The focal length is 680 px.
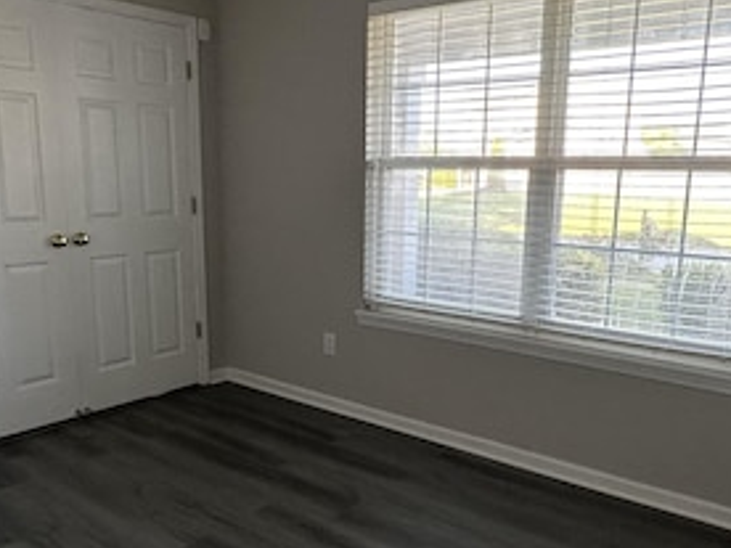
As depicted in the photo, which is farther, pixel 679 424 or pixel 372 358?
pixel 372 358

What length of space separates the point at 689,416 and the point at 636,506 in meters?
0.43

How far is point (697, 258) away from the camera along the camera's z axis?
2.55 m

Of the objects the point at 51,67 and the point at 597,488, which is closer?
the point at 597,488

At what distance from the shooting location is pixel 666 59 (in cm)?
256

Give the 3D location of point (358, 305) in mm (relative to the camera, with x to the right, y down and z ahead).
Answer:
(-36, 183, 3634)

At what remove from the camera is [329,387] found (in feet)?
12.6

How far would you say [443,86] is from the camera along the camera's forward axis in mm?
3200

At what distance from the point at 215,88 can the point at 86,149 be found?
925 millimetres

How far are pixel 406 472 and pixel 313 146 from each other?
1779 millimetres

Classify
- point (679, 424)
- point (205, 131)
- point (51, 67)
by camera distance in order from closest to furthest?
point (679, 424)
point (51, 67)
point (205, 131)

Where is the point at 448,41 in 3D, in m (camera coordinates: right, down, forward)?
(0.38, -1.04, 3.16)

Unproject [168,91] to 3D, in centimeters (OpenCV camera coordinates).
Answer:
(-110, -100, 387)

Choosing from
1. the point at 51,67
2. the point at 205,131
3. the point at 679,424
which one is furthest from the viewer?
the point at 205,131

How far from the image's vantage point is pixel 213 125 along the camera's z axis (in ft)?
13.6

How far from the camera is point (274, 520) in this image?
2.59 m

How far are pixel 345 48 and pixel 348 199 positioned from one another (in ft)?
2.47

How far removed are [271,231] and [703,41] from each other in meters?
2.39

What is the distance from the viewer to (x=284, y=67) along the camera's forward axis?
12.4 feet

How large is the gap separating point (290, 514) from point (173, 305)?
1823 mm

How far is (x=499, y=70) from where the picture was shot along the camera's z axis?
301 centimetres

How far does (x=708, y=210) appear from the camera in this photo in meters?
2.50
